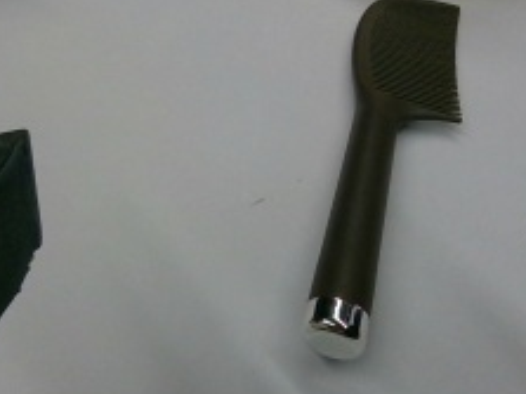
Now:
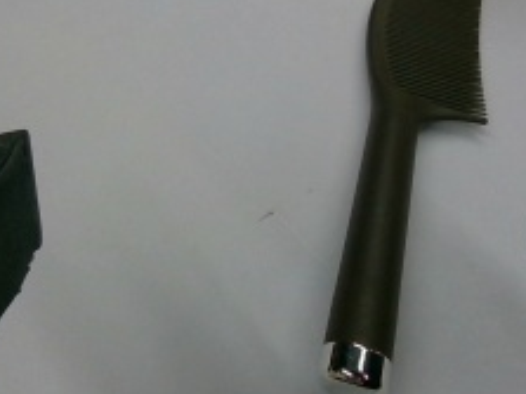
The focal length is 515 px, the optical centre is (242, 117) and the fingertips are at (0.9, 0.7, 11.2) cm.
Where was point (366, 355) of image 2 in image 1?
[346, 307]
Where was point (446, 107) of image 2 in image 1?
[425, 108]
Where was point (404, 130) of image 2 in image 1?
[384, 127]
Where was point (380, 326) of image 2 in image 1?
[360, 283]
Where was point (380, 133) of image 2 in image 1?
[363, 128]
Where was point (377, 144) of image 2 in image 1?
[359, 137]
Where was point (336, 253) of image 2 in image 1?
[320, 231]
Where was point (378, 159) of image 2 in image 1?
[360, 149]
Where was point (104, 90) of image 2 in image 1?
[108, 98]
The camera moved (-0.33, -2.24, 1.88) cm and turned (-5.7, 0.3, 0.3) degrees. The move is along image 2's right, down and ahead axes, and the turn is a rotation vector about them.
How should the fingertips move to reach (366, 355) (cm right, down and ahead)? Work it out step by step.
Match in image 1: (346, 307)
Lens distortion: small
Corrected for the turn = (346, 307) rotated by (5.7, -0.3, -0.3) degrees = (341, 250)
Shift in y = 250 - 355 = -105 px
Pixels from centre = 250 - 117 = 133 px
Depth = (focal length * move down - pixels from centre * move ahead) / shift = (515 * (-2.24) - 133 * 1.88) / (-105) = (-1153.6 - 250.04) / (-105) = -1403.64 / (-105) = 13.4 cm
Right of the camera = (x - centre x) * depth / focal length = (366 - 242) * 13.4 / 515 = 3.2 cm
Down from the camera = (y - centre y) * depth / focal length = (355 - 117) * 13.4 / 515 = 6.2 cm
Offset = (right, down, depth) - fingertips = (3.2, 6.2, 13.4) - (0.9, 0.7, 11.2) = (2.3, 5.5, 2.2) cm
Between the fingers? no
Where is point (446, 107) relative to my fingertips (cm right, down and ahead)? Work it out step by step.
Match in image 1: (425, 108)
Lens distortion: small
Corrected for the turn = (425, 108) rotated by (5.7, -0.3, -0.3) degrees = (423, 56)
Shift in y = 56 - 107 = -51 px
Pixels from centre = 56 - 117 = -61 px
Depth = (focal length * move down - pixels from centre * move ahead) / shift = (515 * (-2.24) - (-61) * 1.88) / (-51) = (-1153.6 - (-114.68)) / (-51) = -1038.92 / (-51) = 20.4 cm
Right of the camera = (x - centre x) * depth / focal length = (446 - 242) * 20.4 / 515 = 8.1 cm
Down from the camera = (y - centre y) * depth / focal length = (107 - 117) * 20.4 / 515 = -0.4 cm
Offset = (right, down, depth) - fingertips = (8.1, -0.4, 20.4) - (0.9, 0.7, 11.2) = (7.2, -1.1, 9.2) cm
Between the fingers? no
